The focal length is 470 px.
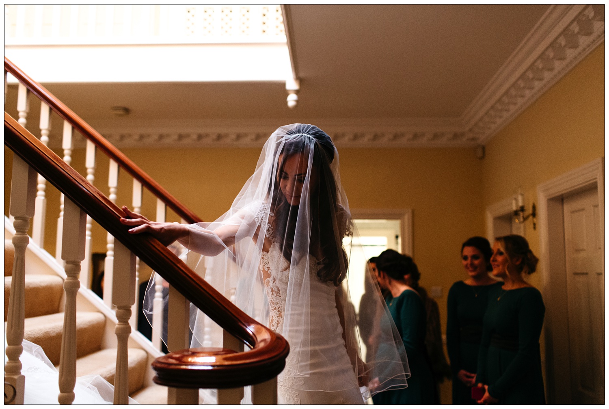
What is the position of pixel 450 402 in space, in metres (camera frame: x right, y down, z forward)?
(1.44, 1.94, 4.59)

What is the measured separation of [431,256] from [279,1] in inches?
130

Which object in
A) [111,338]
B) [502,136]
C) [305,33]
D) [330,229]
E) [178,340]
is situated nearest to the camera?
[178,340]

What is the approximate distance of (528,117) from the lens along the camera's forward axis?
3990 millimetres

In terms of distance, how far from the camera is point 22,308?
4.05ft

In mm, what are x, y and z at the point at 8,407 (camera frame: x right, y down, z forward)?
(-752, 515, 1189)

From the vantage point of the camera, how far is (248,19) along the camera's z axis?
4094mm

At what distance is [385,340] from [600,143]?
2017mm

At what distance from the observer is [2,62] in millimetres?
1991

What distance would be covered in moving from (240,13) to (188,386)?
3.79 meters

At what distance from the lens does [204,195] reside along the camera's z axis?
5.32 m

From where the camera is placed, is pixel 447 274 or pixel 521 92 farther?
pixel 447 274

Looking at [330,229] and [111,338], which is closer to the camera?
[330,229]

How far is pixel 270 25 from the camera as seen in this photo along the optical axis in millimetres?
4102

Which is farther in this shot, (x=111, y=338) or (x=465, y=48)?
(x=465, y=48)

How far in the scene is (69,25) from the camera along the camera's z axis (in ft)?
14.2

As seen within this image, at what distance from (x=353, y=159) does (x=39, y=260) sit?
342cm

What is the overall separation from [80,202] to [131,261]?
207 millimetres

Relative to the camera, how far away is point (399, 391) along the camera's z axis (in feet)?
9.37

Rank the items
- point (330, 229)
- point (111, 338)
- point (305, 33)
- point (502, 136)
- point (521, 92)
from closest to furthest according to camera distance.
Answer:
1. point (330, 229)
2. point (111, 338)
3. point (305, 33)
4. point (521, 92)
5. point (502, 136)

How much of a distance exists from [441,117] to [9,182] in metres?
4.76

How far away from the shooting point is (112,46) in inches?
163

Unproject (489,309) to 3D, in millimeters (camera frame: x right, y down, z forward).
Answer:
(1167, 659, 2949)
